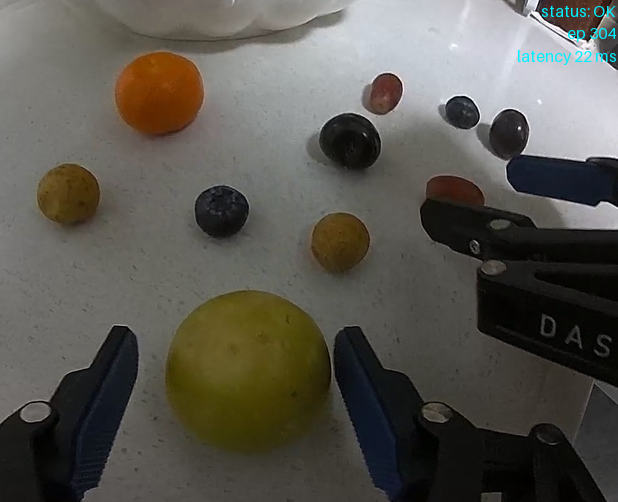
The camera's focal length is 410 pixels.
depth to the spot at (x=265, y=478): 115 mm
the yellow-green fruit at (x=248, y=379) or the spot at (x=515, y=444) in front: the spot at (x=515, y=444)
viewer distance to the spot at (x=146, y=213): 163 mm
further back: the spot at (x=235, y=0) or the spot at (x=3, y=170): the spot at (x=235, y=0)
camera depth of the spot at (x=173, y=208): 166 mm
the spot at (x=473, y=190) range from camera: 182 mm
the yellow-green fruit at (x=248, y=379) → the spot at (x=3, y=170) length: 173 mm
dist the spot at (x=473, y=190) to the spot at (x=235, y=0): 162 mm
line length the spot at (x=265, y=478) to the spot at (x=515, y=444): 78 mm
